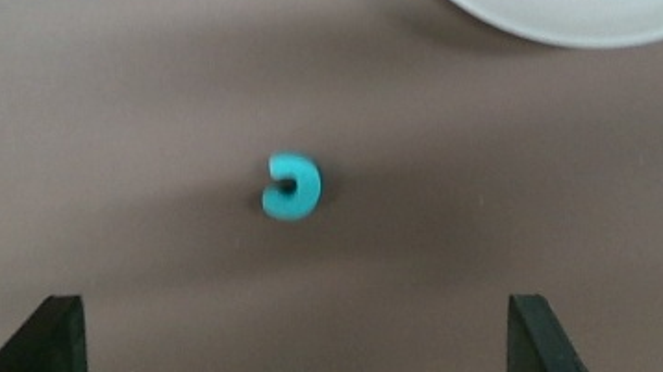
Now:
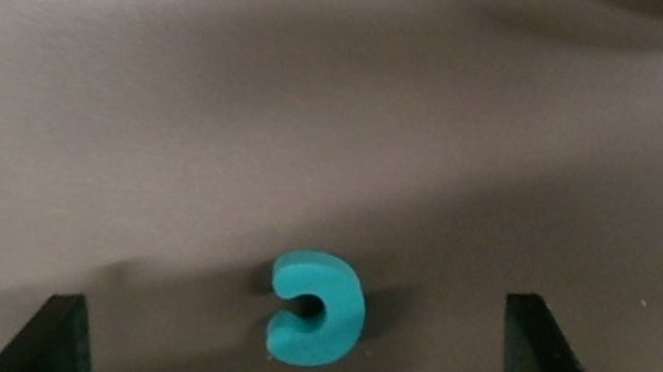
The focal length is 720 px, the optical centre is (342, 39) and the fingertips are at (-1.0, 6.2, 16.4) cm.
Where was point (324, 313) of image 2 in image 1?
[297, 189]
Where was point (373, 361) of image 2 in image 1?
[323, 221]
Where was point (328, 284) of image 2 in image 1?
[300, 173]
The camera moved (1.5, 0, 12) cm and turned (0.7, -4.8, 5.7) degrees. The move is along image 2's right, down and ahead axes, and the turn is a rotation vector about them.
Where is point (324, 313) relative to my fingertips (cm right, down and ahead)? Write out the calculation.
Match in image 1: (297, 189)
Lens distortion: small
Corrected for the turn = (297, 189) rotated by (-0.7, 4.8, -5.7) degrees = (373, 199)
Parallax in y = 199 - 313 = -114 px
Pixels from centre = 199 - 39 = 160 px
Depth = (focal length · move down - pixels from centre · move ahead) / parallax = (720 · 0 - 160 · 12) / (-114) = (0 - 1920) / (-114) = -1920 / (-114) = 16.8 cm
Right of the camera = (x - centre x) · depth / focal length = (324 - 342) · 16.8 / 720 = -0.4 cm
Down from the camera = (y - centre y) · depth / focal length = (313 - 39) · 16.8 / 720 = 6.4 cm
Offset = (right, down, depth) - fingertips = (-0.4, 6.4, 16.8) - (-1.0, 6.2, 16.4) = (0.6, 0.2, 0.4) cm
Would the fingertips close on that exact spot? yes
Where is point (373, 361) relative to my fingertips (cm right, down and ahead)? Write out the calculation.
Match in image 1: (323, 221)
Lens distortion: small
Corrected for the turn = (323, 221) rotated by (-0.7, 4.8, -5.7) degrees = (402, 229)
Parallax in y = 229 - 361 = -132 px
Pixels from centre = 229 - 39 = 190 px
Depth = (focal length · move down - pixels from centre · move ahead) / parallax = (720 · 0 - 190 · 12) / (-132) = (0 - 2280) / (-132) = -2280 / (-132) = 17.3 cm
Right of the camera = (x - centre x) · depth / focal length = (373 - 342) · 17.3 / 720 = 0.7 cm
Down from the camera = (y - centre y) · depth / focal length = (361 - 39) · 17.3 / 720 = 7.7 cm
Offset = (right, down, depth) - fingertips = (0.7, 7.7, 17.3) - (-1.0, 6.2, 16.4) = (1.7, 1.5, 0.9) cm
Would the fingertips close on that exact spot? maybe
